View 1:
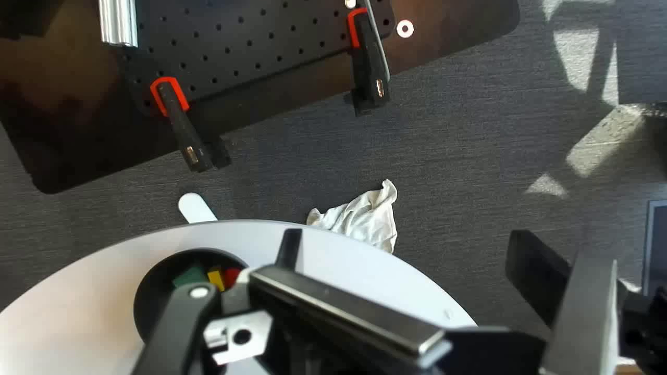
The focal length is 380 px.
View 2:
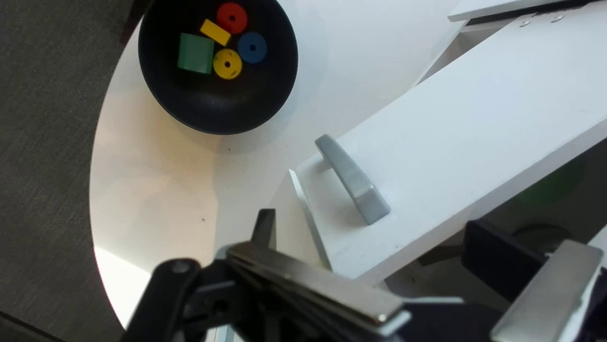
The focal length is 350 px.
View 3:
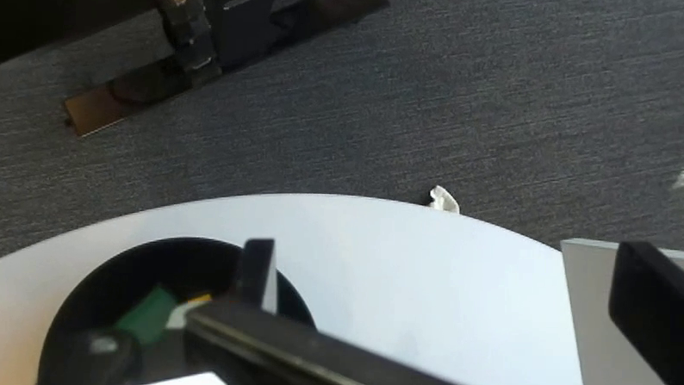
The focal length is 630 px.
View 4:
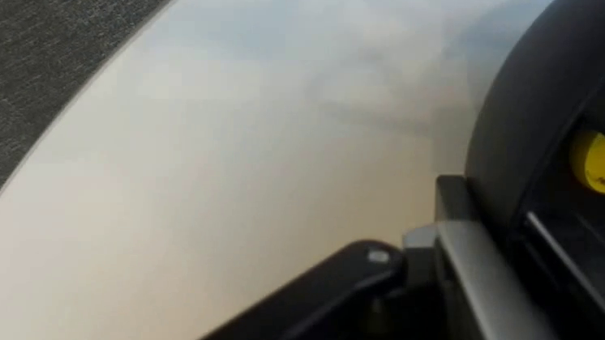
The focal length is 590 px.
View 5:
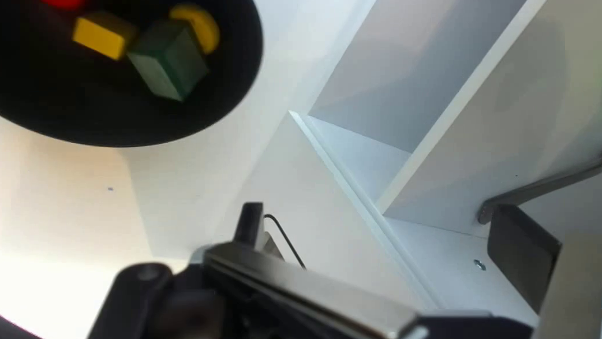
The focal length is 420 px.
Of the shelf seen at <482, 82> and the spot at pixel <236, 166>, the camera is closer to the shelf seen at <482, 82>.
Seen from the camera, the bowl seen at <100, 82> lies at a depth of one foot.
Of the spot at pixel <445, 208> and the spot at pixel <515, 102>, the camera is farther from the spot at pixel <445, 208>.
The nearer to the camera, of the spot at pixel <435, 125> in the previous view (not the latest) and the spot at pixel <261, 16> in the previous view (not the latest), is the spot at pixel <261, 16> in the previous view (not the latest).
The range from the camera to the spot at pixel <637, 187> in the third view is four feet.
